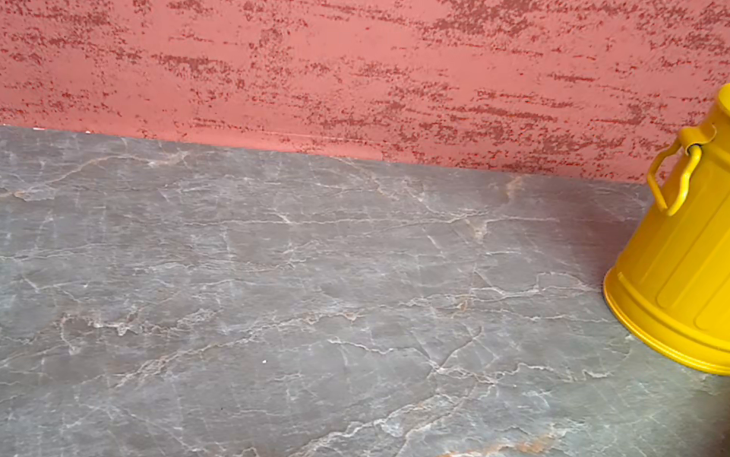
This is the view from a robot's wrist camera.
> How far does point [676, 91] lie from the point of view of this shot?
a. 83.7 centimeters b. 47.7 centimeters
b
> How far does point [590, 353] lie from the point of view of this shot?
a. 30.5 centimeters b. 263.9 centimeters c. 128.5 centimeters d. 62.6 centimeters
a
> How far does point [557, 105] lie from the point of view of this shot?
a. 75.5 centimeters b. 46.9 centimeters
b
